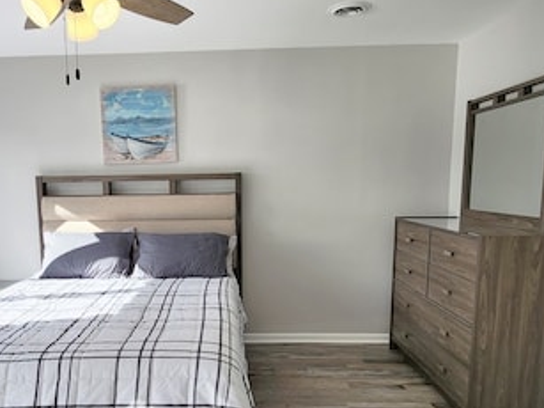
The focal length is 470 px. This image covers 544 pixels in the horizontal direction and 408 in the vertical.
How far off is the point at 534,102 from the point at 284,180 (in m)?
1.69

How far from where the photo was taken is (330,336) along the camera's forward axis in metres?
3.90

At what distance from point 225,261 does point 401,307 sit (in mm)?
1401

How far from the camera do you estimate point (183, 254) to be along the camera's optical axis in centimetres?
325

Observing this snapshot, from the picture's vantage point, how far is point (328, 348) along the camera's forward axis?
378 centimetres

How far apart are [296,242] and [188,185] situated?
0.99 meters

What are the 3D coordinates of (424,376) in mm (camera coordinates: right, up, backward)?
(1023, -1211, -3276)

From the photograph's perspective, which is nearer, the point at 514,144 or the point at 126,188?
the point at 514,144

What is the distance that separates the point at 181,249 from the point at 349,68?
6.27ft

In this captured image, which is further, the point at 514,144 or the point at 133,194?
the point at 133,194

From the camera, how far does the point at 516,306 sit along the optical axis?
2562 mm

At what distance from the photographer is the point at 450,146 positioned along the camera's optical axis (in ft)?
12.9

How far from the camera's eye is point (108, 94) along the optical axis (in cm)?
366

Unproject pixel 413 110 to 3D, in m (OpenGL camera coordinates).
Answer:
(1.06, 0.69, -3.89)

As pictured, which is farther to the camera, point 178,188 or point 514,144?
point 178,188

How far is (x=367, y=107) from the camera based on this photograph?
3.86 meters

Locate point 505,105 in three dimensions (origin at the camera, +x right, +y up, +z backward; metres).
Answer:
(1.40, 0.58, -3.16)

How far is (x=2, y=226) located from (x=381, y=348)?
3.31 metres

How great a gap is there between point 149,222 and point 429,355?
2212 millimetres

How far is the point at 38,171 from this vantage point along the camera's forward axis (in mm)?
3665

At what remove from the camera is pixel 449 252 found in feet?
9.55
